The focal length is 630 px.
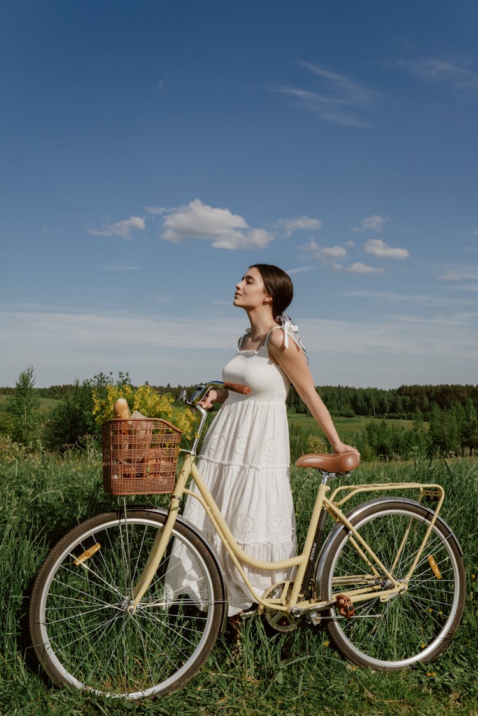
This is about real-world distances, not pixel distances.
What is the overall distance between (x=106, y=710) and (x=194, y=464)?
124 cm

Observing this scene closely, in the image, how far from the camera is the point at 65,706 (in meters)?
3.04

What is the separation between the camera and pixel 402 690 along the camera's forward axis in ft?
11.6

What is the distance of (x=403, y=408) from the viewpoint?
5538 cm

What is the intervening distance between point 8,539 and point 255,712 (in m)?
1.70

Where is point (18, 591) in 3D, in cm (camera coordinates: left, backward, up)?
(121, -350, -129)

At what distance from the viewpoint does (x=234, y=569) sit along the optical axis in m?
3.47

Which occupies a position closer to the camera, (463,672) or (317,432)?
(463,672)

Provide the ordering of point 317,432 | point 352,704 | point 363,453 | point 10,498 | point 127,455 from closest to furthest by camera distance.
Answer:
1. point 127,455
2. point 352,704
3. point 10,498
4. point 363,453
5. point 317,432

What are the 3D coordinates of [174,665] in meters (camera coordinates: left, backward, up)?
(0.34, -3.38, -1.64)

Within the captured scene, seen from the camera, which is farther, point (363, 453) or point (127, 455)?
point (363, 453)

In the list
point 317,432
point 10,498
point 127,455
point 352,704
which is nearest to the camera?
point 127,455

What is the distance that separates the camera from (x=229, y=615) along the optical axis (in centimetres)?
346

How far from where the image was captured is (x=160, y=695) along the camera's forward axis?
10.5ft

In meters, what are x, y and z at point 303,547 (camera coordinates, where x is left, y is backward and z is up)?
(-0.37, -3.61, -1.08)

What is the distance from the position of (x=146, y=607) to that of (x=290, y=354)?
1.54 metres

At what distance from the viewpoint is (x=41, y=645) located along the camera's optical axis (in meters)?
3.09

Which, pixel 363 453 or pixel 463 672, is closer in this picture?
pixel 463 672

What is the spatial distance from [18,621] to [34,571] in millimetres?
273

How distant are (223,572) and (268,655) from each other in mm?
683

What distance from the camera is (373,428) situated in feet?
168

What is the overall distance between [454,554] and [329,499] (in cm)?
101

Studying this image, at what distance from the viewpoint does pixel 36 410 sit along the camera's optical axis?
75.4ft
